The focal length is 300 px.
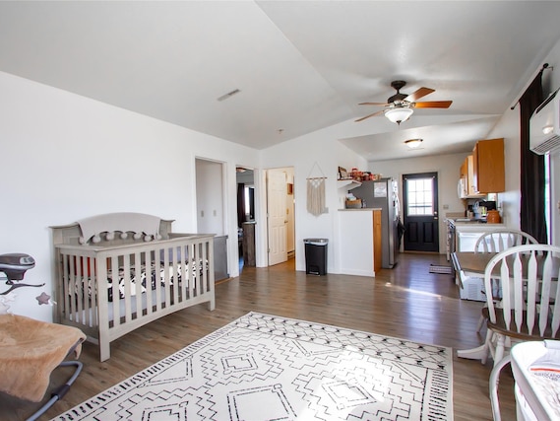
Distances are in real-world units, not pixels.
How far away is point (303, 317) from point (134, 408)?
1.85 metres

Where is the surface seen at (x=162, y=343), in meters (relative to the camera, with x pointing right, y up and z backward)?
(-1.06, -1.20, -2.66)

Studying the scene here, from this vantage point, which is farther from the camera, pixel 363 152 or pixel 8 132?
pixel 363 152

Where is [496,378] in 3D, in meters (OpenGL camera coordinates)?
(0.79, -0.61, -1.14)

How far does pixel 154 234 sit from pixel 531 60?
4130 mm

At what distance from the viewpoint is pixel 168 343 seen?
2658 mm

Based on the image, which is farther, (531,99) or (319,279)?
(319,279)

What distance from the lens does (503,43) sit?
2414 millimetres

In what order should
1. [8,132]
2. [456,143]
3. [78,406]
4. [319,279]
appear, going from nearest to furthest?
[78,406] → [8,132] → [319,279] → [456,143]

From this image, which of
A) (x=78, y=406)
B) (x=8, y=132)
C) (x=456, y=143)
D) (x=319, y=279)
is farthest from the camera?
(x=456, y=143)

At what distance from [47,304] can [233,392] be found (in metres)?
1.73

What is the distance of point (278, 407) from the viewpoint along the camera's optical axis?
5.91ft

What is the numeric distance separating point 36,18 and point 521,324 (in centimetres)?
362

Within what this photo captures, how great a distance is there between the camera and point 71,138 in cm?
286

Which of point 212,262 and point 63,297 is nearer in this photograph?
point 63,297

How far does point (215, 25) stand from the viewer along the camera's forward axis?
7.92ft

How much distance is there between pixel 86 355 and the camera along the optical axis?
2.43 meters

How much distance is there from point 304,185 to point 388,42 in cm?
325

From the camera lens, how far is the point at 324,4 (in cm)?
219

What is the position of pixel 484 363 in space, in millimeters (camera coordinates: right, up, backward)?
(1514, -1132, -2302)

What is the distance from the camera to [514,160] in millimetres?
3651

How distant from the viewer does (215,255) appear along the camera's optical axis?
4878 mm

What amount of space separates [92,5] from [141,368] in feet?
8.51
